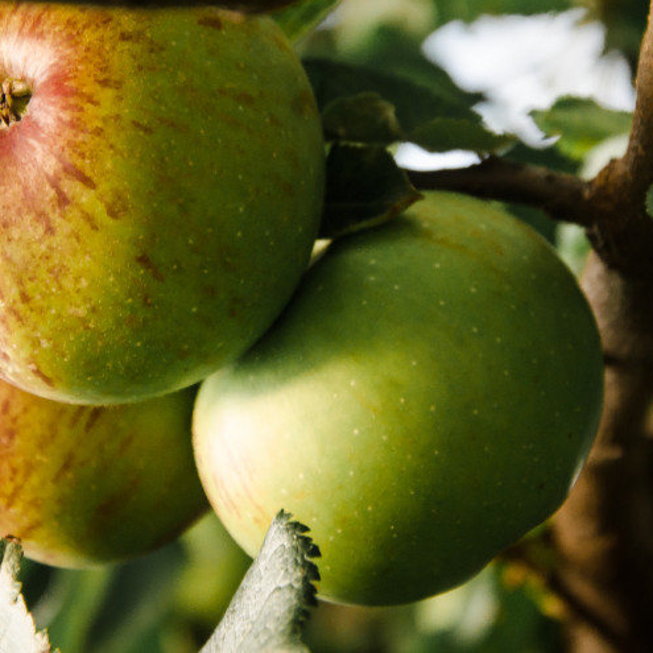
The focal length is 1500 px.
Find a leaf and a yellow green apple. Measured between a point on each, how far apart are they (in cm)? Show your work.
Leaf: pixel (396, 110), depth: about 28.9 cm
Yellow green apple: pixel (409, 403), depth: about 23.5 cm
Gap in the image plane: about 4.9 cm
Depth gap = 28.9 - 23.5 = 5.4 cm
Straight-line distance = sqrt(gap in the image plane^2 + depth gap^2) = sqrt(4.9^2 + 5.4^2) = 7.3 cm
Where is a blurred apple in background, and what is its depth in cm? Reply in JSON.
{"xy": [38, 451], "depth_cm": 25.7}
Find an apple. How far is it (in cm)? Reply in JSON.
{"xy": [100, 189], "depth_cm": 22.0}
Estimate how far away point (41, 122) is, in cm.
22.3
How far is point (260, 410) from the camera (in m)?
0.244
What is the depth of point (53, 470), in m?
0.258
